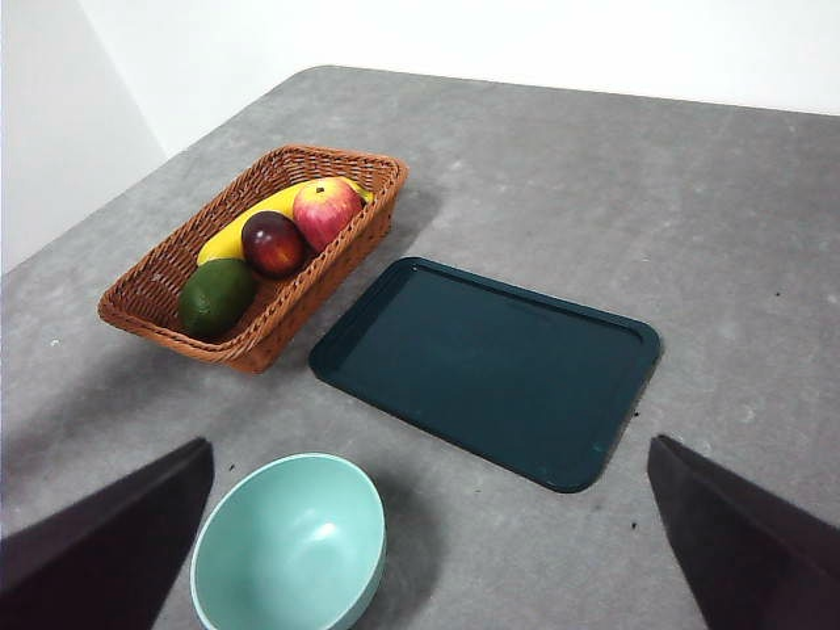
Is the dark green tray at pixel (486, 368) on the gripper's right or left side?
[A] right [B] left
[A] right
Please estimate how far the dark green tray at pixel (486, 368) lies ahead of the gripper tips along its pointing axis.
[A] 0.336 meters [B] 1.190 meters [C] 0.632 meters [D] 0.178 meters
[A] 0.336 meters
